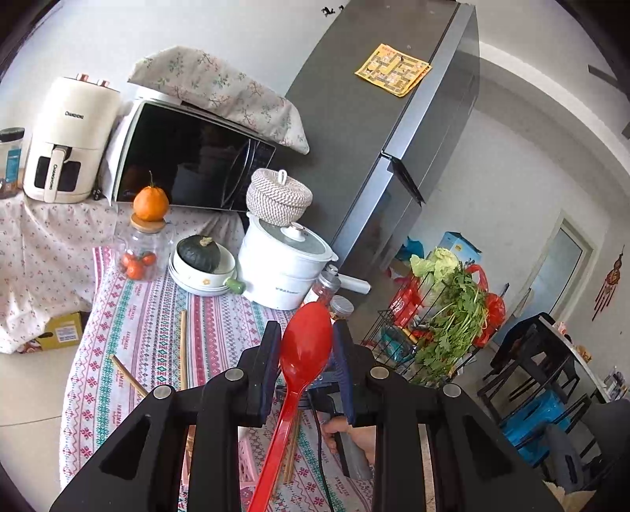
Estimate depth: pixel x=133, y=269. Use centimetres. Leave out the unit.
43.1
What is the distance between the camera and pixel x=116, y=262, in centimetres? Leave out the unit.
43.2
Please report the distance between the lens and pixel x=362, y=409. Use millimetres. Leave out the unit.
65
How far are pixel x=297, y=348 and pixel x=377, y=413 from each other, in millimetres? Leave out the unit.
60
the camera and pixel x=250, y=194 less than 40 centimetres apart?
No.
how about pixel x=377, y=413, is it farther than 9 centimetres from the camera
No.
